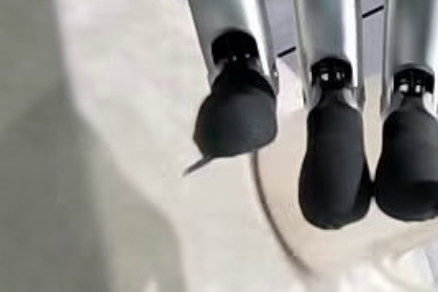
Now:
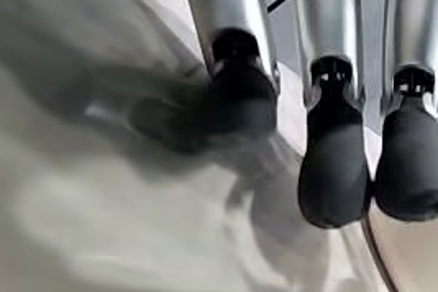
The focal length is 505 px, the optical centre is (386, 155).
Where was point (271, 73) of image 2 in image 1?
on the gripper
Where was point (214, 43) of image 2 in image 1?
on the gripper
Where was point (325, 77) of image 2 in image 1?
on the gripper
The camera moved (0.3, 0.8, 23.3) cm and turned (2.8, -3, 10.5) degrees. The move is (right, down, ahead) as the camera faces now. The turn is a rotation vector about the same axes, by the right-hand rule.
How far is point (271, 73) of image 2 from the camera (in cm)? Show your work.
In image 1: it moves with the camera, so can't triangulate
Estimated depth ≈ 13.1 cm
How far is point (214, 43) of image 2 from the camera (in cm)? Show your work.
In image 1: it moves with the camera, so can't triangulate
Estimated depth ≈ 12.1 cm
